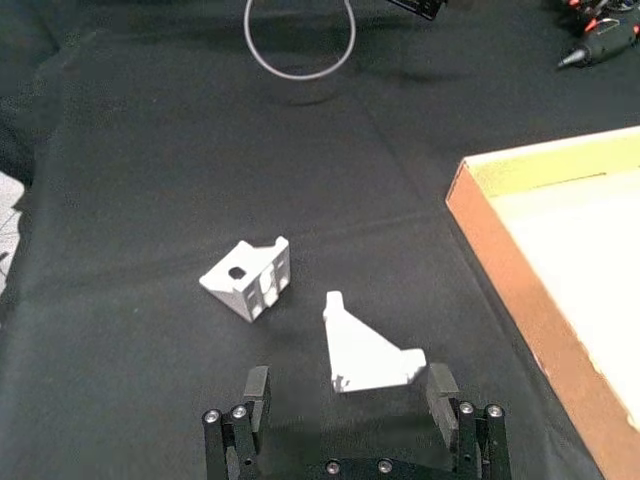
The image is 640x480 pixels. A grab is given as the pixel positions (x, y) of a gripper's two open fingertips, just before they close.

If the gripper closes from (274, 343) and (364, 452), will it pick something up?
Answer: No

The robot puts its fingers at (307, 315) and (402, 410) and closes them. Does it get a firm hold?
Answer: Yes

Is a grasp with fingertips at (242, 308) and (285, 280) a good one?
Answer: No

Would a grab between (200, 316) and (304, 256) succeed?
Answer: Yes

